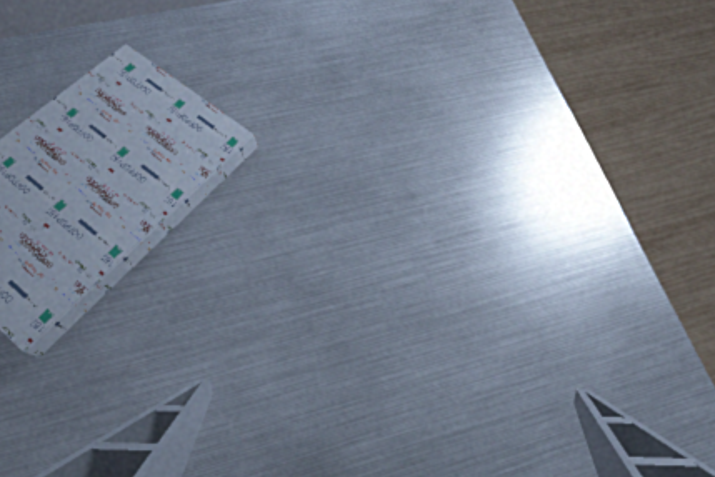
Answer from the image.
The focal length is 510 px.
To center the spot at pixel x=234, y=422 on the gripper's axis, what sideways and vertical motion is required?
3.5in to the left, 4.5in down
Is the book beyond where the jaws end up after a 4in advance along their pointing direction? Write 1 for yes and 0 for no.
1
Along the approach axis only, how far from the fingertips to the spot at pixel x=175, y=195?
Roughly 7.5in
